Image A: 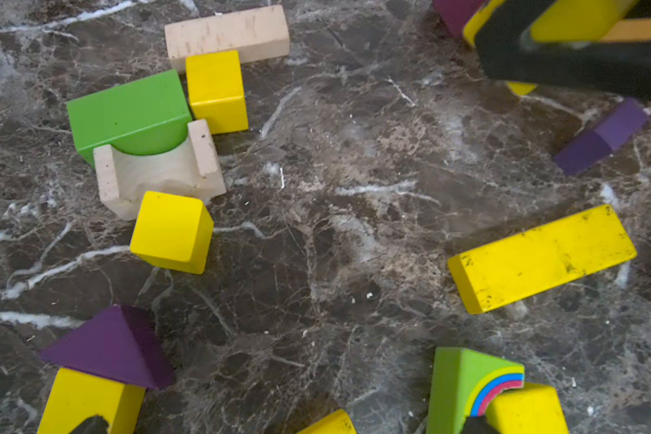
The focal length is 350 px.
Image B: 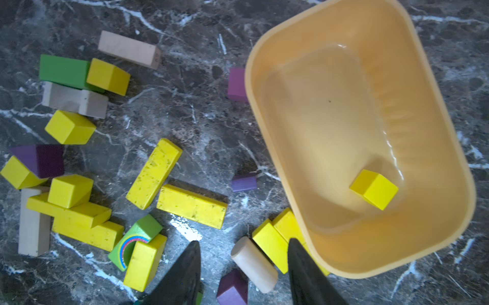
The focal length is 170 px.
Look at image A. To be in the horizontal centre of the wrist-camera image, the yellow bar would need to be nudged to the left.
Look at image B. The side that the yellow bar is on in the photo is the left.
